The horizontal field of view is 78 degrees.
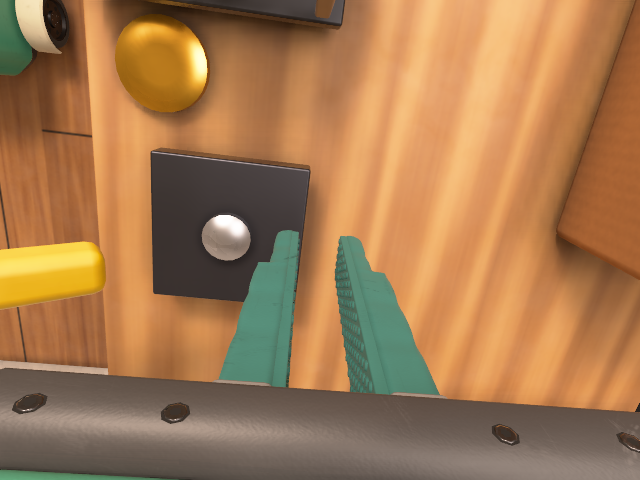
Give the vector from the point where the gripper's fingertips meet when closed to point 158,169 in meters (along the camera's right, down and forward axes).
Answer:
(-0.120, -0.061, 0.086)

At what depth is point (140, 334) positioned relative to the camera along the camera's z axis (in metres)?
0.386

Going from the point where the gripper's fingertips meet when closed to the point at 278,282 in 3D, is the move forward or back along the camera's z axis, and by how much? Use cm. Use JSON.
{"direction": "back", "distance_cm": 6.6}

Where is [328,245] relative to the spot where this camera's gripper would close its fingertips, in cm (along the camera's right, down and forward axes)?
(0.9, -0.3, 15.3)

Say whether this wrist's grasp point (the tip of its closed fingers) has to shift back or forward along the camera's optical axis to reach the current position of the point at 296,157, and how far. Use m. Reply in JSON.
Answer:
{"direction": "forward", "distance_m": 0.125}

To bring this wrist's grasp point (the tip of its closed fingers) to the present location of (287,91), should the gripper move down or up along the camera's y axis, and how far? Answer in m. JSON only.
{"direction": "up", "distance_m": 0.127}

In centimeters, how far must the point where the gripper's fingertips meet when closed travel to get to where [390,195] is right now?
16.0

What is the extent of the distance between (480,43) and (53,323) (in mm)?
1387

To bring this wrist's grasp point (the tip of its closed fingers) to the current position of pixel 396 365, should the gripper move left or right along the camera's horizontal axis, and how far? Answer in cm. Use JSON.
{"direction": "right", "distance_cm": 2.2}

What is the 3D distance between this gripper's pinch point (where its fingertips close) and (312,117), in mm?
158

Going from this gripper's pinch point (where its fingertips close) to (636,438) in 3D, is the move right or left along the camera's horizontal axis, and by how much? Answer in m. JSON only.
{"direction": "right", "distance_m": 0.060}

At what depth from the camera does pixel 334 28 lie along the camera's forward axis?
283 millimetres

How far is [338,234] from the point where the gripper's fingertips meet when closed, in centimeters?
15.2

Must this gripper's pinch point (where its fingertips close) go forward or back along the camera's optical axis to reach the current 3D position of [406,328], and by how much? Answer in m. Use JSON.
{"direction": "back", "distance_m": 0.086}

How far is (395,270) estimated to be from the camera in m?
0.373

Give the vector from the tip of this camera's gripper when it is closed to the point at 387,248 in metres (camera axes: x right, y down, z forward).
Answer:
(0.064, 0.000, 0.157)

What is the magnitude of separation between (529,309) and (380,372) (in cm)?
35.3

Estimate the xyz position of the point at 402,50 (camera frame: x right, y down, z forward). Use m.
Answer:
(0.065, -0.149, 0.308)

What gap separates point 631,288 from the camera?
39.0 centimetres

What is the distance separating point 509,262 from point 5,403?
38.8 centimetres
